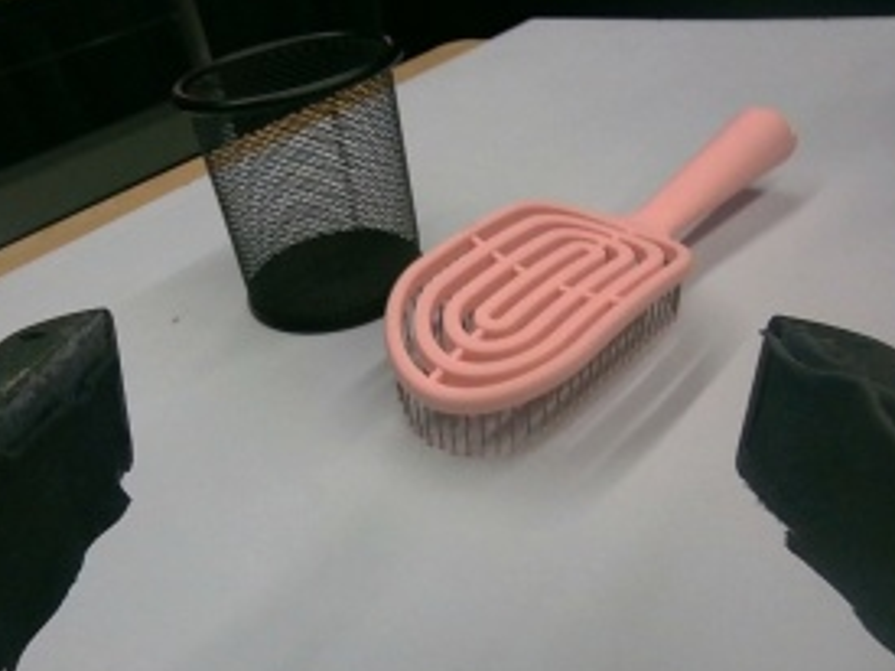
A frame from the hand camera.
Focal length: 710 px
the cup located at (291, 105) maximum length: 13 centimeters.
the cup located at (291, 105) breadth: 8 centimeters.
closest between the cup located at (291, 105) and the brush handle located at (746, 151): The cup.
